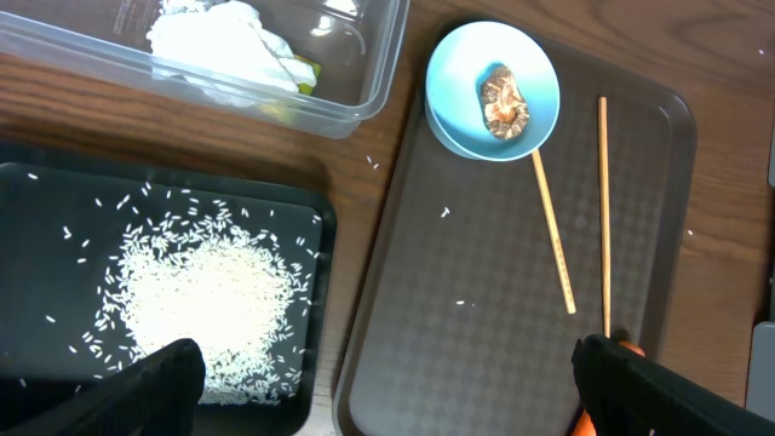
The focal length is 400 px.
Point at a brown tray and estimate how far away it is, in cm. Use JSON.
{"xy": [458, 369], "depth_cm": 35.1}
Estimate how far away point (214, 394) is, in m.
0.309
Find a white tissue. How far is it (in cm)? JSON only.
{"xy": [216, 40], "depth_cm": 28.4}
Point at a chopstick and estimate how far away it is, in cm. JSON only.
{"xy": [561, 260], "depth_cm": 38.0}
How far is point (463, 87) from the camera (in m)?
0.370
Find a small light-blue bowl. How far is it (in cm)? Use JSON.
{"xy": [486, 44], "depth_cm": 36.1}
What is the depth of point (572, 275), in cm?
38.1
